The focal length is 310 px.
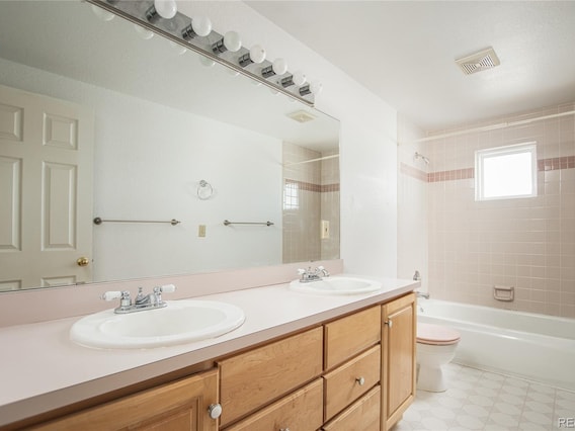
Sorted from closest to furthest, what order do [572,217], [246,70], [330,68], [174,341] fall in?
[174,341] → [246,70] → [330,68] → [572,217]

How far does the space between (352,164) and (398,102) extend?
0.96 meters

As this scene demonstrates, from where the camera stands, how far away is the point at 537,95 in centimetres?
258

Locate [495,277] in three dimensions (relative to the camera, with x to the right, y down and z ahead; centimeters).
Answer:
(210, 63, 305)

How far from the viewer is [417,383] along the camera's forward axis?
219 centimetres

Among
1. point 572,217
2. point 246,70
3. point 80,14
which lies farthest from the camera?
point 572,217

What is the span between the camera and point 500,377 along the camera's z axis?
2.32 meters

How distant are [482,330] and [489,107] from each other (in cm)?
200

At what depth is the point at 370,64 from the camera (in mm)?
2127

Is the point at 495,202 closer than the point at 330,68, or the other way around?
the point at 330,68

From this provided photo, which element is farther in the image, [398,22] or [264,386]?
[398,22]

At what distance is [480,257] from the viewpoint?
315cm

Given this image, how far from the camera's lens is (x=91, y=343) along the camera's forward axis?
727 millimetres

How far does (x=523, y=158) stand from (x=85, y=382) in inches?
147

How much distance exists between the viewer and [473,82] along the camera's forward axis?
2349 mm

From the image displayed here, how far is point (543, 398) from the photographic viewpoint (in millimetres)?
2027

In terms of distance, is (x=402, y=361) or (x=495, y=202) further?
(x=495, y=202)

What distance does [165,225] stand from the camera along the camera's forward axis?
4.20ft

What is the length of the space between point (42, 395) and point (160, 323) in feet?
1.67

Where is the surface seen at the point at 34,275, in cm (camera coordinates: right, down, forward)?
(-76, 18, 97)

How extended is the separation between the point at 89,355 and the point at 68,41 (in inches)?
39.1

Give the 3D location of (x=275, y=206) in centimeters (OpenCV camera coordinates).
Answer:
(-6, -5, 176)

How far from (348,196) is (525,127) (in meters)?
2.12
